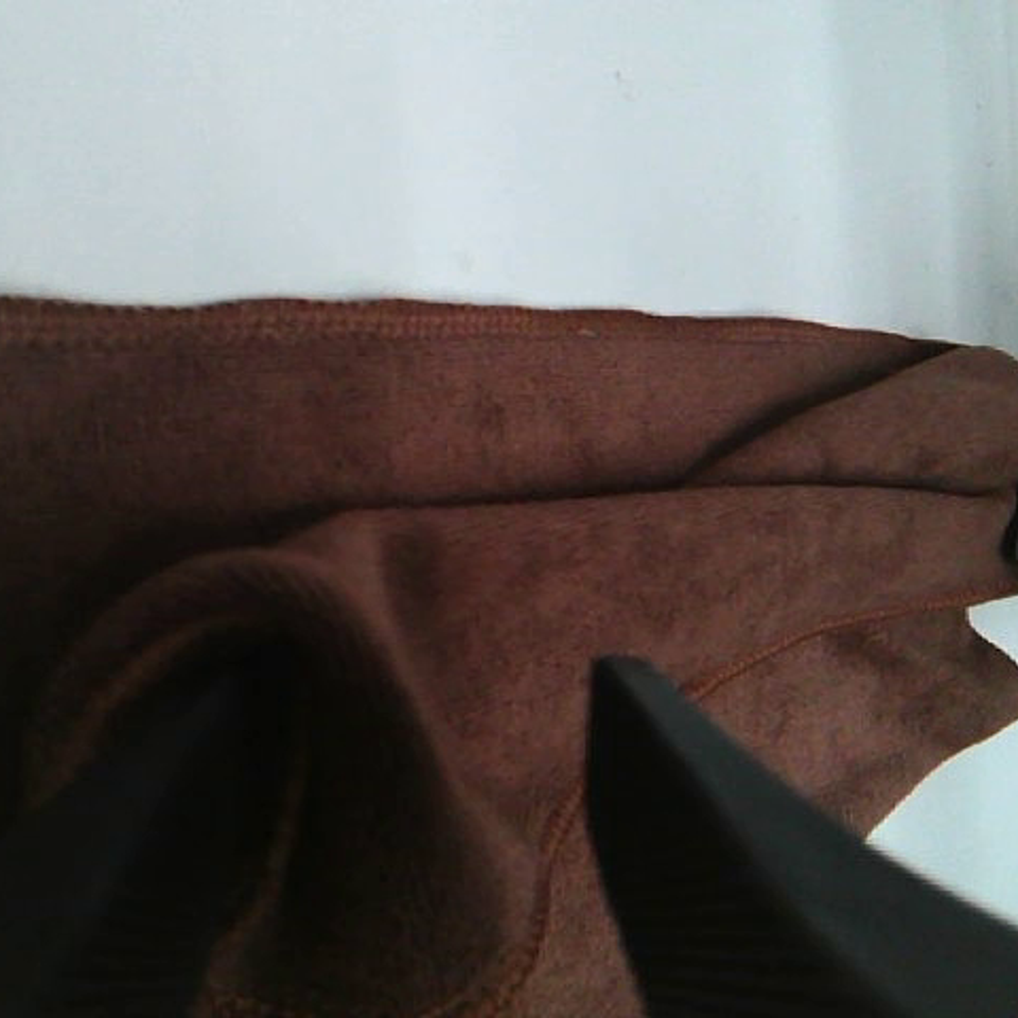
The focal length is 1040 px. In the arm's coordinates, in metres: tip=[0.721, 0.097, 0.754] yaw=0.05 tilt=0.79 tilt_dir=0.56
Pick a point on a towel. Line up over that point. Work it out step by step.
Towel: pixel (374, 469)
Where the gripper would land: (408, 737)
Offset right in the picture ~ 0.023 m, after correcting for the viewing angle (in raw pixels, the point is left of the landing spot)
Offset up in the picture ~ 0.030 m
Picture right, in the arm's axes = (cos(yaw), sin(yaw)) = (cos(0.05), sin(0.05)) = (0.999, 0.050)
Picture up, in the arm's axes = (-sin(yaw), cos(yaw)) = (-0.050, 0.999)
Move = offset right * picture right + offset up * picture up = 0.023 * (0.999, 0.050) + 0.030 * (-0.050, 0.999) = (0.021, 0.031) m
Goal = tip + move = (0.721, 0.097) + (0.021, 0.031) = (0.742, 0.128) m
Length of the move = sqrt(0.021**2 + 0.031**2) = 0.037 m
Already lined up (within 0.02 m)? 0.037 >= 0.02, so no
